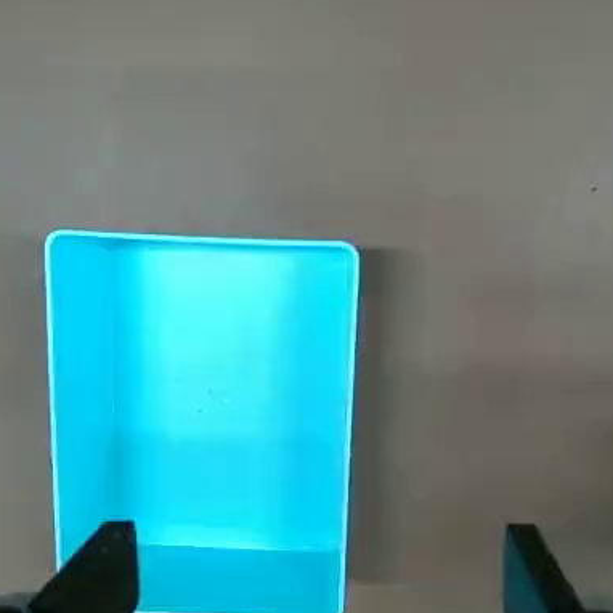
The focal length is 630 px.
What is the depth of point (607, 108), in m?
0.55
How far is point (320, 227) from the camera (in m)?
0.57
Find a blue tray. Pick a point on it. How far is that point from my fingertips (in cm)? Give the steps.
Where the fingertips would meet: pixel (324, 533), depth ~ 15.6 cm
Blue tray: pixel (202, 403), depth ~ 59.4 cm
Forward = object depth - fingertip depth = 59.4 - 15.6 = 43.8 cm
Right of the fingertips ~ -13.9 cm
Down from the fingertips ~ 1.8 cm
Distance = sqrt(forward**2 + right**2 + down**2) = sqrt(43.8**2 + (-13.9)**2 + 1.8**2) = 46.0 cm
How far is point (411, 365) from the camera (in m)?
0.59
